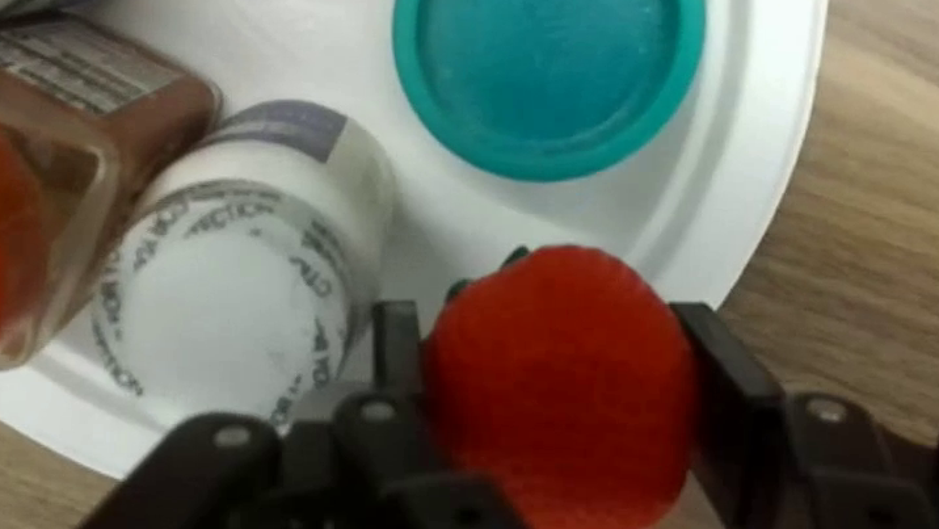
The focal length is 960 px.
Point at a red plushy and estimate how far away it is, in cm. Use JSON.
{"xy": [569, 414], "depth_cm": 13.8}
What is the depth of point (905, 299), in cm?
22.2
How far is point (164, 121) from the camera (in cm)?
18.4
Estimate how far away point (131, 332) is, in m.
0.143
